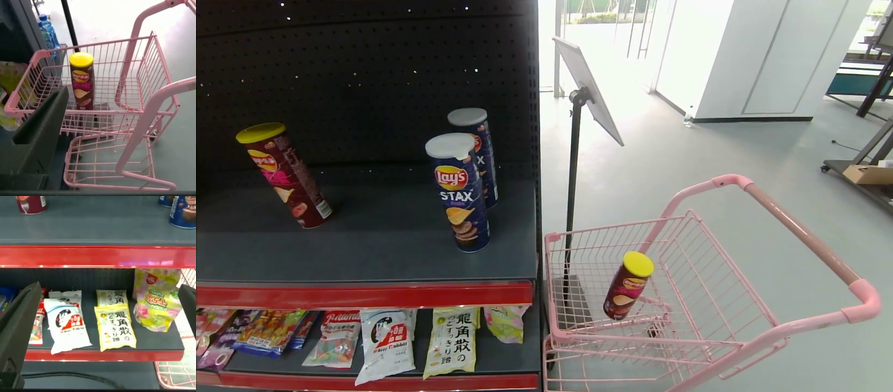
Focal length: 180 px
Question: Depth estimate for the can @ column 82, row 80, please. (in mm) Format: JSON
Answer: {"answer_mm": 528}

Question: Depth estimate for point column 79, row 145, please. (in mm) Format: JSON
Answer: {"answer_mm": 1098}

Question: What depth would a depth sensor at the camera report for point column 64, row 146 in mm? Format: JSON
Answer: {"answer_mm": 1030}

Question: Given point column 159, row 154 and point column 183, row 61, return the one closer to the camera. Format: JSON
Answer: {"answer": "point column 159, row 154"}

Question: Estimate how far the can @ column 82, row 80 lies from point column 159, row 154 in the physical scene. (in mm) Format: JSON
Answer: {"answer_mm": 789}

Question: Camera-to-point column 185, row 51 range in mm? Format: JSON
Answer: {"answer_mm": 1745}

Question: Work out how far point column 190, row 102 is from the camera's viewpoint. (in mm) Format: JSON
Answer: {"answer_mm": 1252}

